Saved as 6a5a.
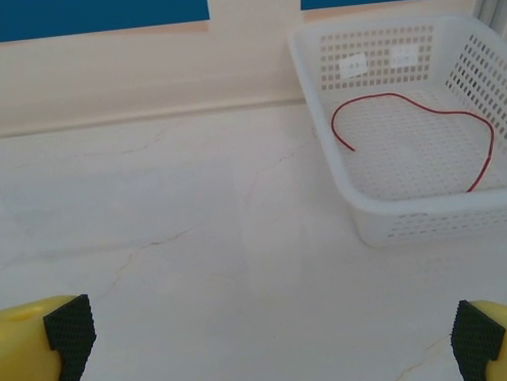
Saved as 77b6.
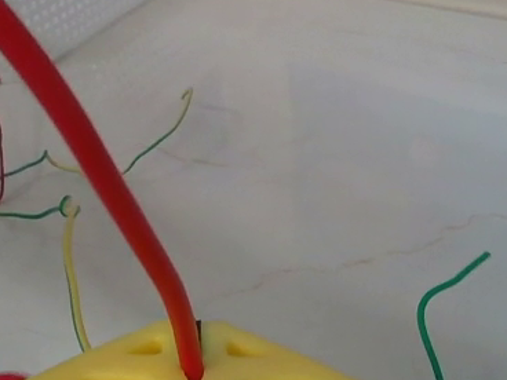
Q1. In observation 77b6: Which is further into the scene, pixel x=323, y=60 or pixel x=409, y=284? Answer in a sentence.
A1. Pixel x=323, y=60 is further.

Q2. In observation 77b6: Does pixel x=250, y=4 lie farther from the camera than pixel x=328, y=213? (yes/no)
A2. yes

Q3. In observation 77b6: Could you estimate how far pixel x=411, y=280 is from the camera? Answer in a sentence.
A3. It's roughly 312 mm from the lens.

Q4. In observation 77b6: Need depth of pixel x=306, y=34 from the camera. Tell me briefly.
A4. About 517 mm.

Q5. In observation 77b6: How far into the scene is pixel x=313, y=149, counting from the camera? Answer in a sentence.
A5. I'd estimate 396 mm.

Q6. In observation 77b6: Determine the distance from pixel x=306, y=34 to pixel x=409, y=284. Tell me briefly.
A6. ~289 mm

